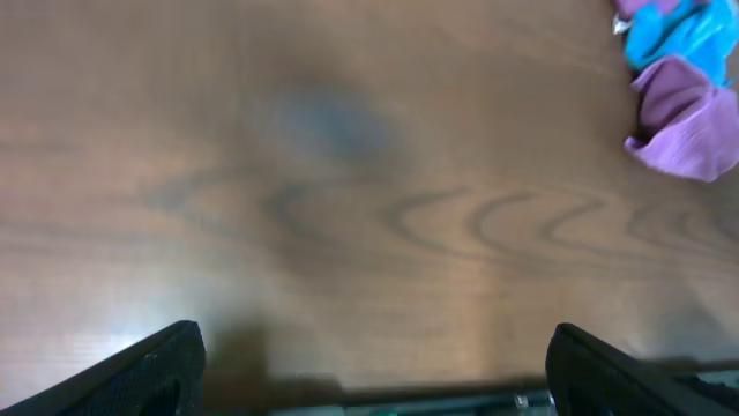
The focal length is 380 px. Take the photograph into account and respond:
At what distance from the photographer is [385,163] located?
0.385m

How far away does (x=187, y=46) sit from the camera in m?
0.344

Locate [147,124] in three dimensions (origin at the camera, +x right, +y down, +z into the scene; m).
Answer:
(-0.194, -0.073, 0.321)

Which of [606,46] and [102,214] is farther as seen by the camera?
[606,46]

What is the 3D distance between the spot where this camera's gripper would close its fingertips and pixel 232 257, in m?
0.257

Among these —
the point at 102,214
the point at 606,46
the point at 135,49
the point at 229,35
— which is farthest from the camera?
the point at 606,46

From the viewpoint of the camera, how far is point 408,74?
0.414 meters

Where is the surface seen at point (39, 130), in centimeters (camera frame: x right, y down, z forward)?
(-26.5, -6.3, 29.5)

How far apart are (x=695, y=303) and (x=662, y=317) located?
0.224 feet

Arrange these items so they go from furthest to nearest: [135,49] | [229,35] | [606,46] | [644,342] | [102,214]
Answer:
[606,46] > [644,342] > [229,35] > [135,49] > [102,214]

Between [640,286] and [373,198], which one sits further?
[640,286]

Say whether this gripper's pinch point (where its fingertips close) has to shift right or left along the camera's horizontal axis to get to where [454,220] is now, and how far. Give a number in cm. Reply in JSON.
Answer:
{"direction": "right", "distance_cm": 8.8}

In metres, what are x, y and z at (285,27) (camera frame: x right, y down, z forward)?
(-0.088, -0.184, 0.378)

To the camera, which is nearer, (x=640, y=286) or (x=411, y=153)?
(x=411, y=153)

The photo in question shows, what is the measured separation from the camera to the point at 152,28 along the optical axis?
0.337m

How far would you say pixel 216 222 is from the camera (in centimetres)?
32.4

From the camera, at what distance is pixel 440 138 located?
1.351 ft

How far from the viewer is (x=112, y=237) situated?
297mm

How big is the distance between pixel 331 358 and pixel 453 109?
11.50 inches

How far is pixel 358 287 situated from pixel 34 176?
276 mm

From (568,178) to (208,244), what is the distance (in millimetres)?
413

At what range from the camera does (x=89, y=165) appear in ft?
0.989

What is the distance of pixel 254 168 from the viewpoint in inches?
13.49

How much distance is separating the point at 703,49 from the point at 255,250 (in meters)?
0.672

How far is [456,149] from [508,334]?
0.674ft

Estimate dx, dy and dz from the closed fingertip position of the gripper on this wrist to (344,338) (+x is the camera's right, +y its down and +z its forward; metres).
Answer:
(-0.024, 0.083, 0.245)

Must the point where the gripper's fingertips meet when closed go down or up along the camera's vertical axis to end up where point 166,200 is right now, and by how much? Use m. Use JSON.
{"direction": "up", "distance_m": 0.041}
